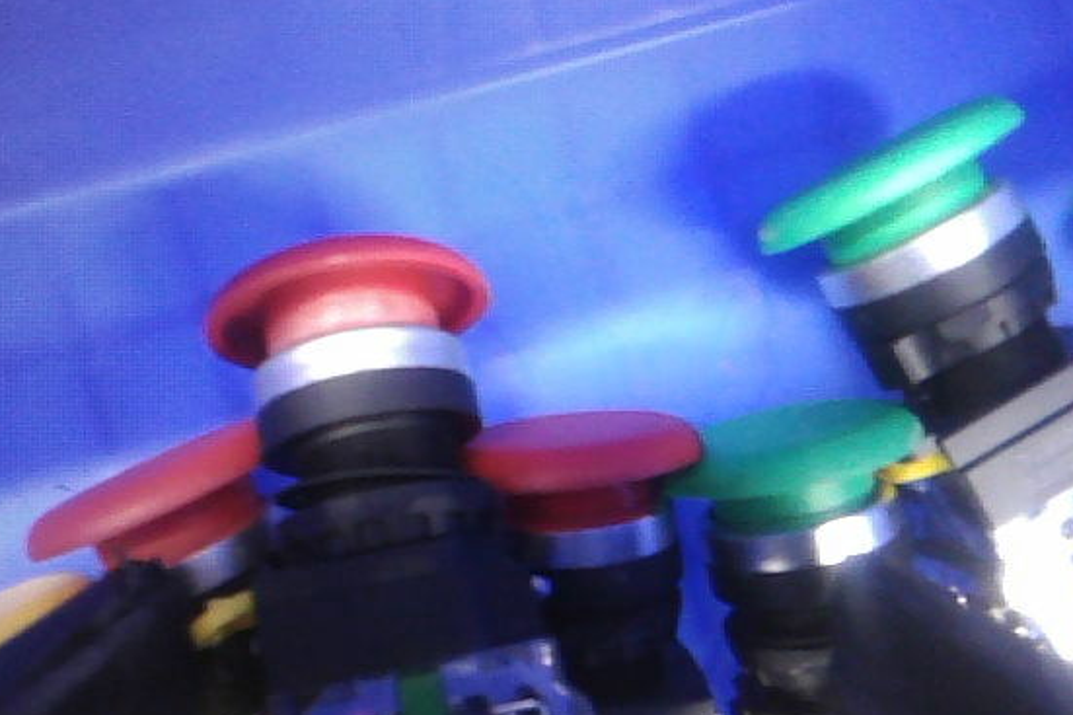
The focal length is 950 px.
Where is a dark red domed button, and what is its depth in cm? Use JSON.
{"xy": [349, 281], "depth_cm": 11.9}
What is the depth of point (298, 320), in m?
0.120
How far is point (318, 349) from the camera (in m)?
0.117
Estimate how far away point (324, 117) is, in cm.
15.7
